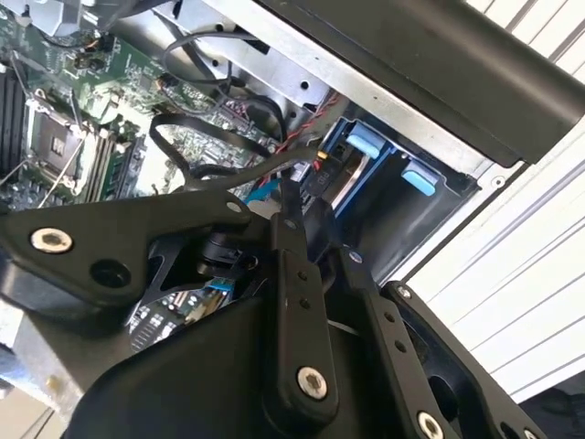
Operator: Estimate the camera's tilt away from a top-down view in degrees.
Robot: 32°
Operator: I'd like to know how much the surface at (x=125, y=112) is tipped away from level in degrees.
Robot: 2°
